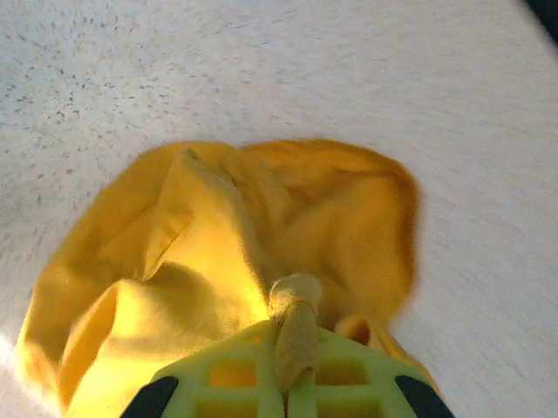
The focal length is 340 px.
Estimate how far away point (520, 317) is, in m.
0.331
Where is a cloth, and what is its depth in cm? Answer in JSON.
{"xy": [169, 266], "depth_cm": 20.7}
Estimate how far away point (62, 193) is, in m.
0.239
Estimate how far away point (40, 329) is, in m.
0.199
